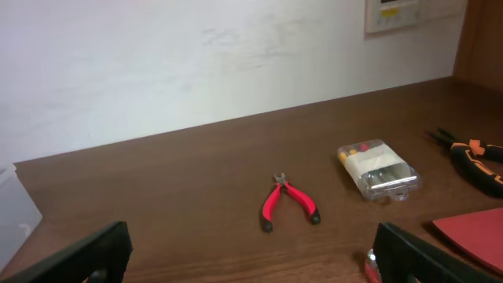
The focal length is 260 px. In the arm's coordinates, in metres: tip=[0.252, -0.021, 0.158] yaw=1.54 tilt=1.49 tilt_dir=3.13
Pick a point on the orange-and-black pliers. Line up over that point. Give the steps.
Orange-and-black pliers: at (488, 181)
Going straight down, the gripper lands: below the image
Offset right in the image: about 0.261 m
Offset up in the image: about 0.178 m
Image right, in the arm's axes = (cos(yaw), sin(yaw)) = (cos(1.54), sin(1.54)) = (0.031, 1.000)
Image up, in the arm's axes = (-sin(yaw), cos(yaw)) = (-1.000, 0.031)
Move = offset right * image right + offset up * image up = 0.261 * (0.031, 1.000) + 0.178 * (-1.000, 0.031) = (-0.170, 0.267) m
New position = tip + move = (0.252, -0.021) + (-0.170, 0.267) = (0.082, 0.246) m
Distance to move = sqrt((-0.170)^2 + 0.267^2) = 0.317 m
Lined up before the move (within 0.02 m)? 0.317 >= 0.02, so no
